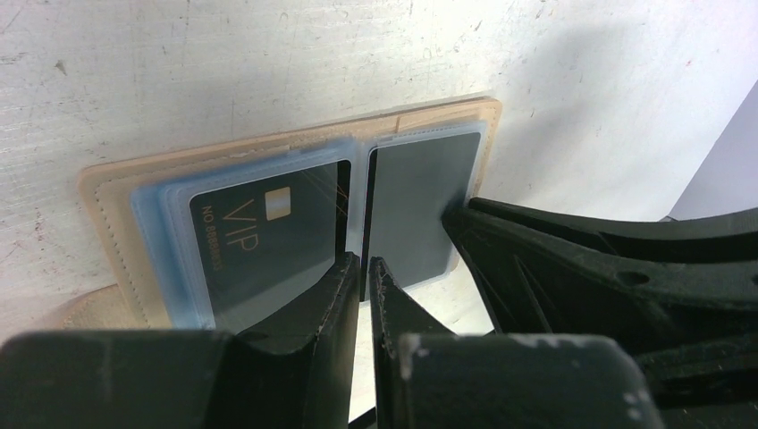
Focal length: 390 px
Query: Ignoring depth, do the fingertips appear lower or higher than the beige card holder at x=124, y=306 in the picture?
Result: higher
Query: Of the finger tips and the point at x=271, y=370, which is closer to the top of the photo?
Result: the finger tips
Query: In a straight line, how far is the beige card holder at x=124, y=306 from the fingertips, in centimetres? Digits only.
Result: 8.2
